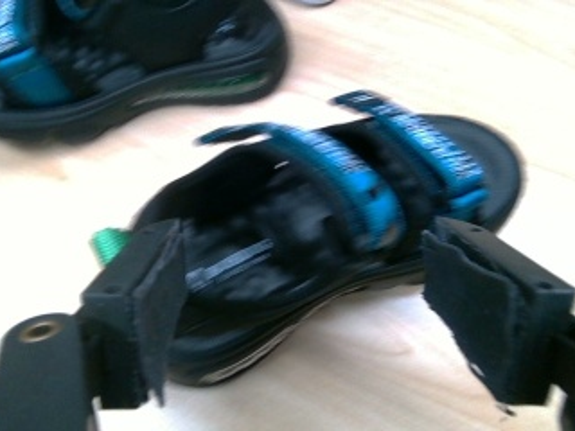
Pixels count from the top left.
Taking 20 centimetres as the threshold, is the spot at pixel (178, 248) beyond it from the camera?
no

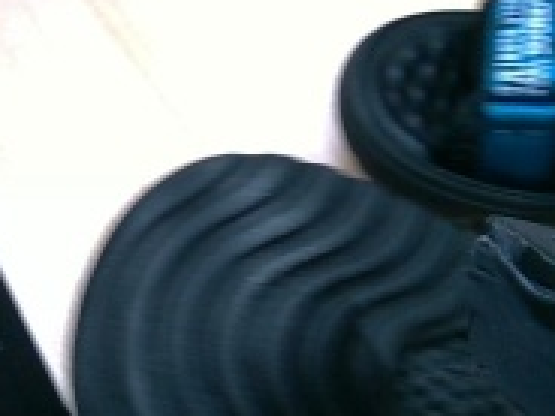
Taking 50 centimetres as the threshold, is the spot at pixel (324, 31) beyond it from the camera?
no

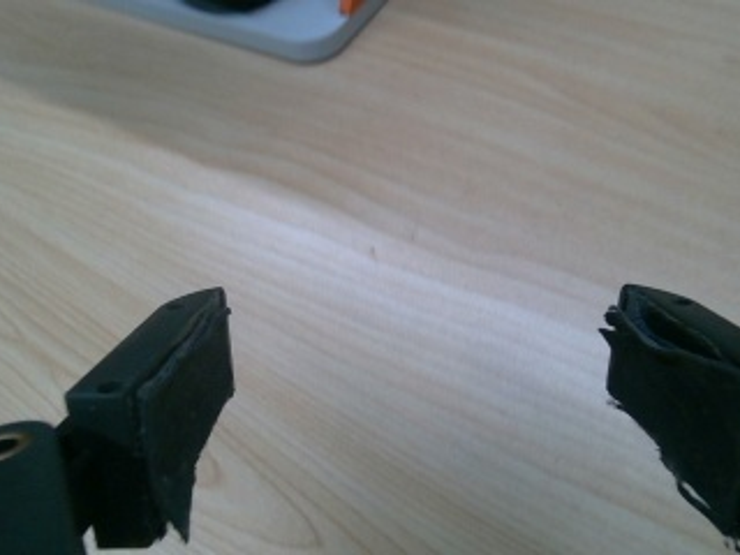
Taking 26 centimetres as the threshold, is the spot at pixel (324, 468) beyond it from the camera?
no

